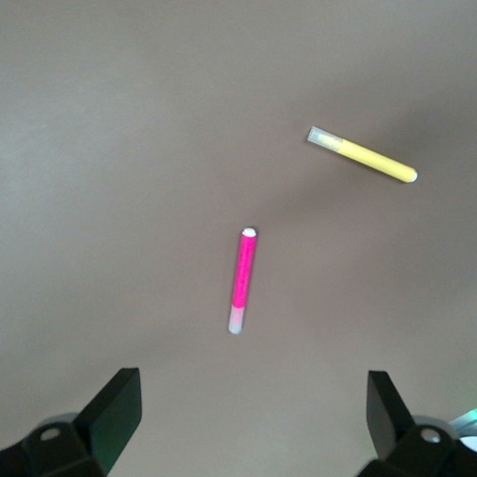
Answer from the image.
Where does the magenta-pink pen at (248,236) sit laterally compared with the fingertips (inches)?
left 1 in
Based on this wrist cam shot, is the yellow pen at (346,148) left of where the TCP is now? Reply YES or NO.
NO
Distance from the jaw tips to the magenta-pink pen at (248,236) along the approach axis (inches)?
11 in
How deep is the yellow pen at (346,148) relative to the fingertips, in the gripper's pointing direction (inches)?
10 in
